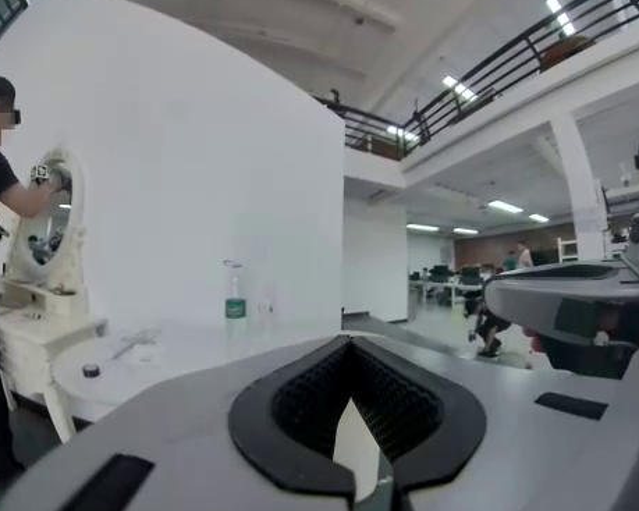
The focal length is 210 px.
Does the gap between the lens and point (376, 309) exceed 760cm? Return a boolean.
False

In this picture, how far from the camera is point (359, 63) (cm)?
About 346.1cm.

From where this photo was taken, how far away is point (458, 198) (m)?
Estimated at 3.594m.

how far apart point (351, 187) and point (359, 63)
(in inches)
About 122.0in.

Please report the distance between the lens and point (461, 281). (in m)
It's 4.878m away.

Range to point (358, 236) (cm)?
Looks like 399.2cm.

